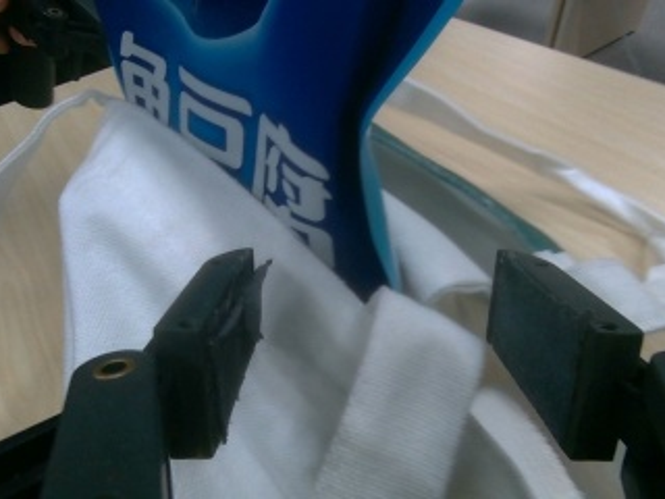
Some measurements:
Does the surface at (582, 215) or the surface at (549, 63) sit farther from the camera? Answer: the surface at (549, 63)
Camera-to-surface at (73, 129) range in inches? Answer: around 16.7 inches
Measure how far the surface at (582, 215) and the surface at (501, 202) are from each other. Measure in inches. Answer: around 2.1 inches
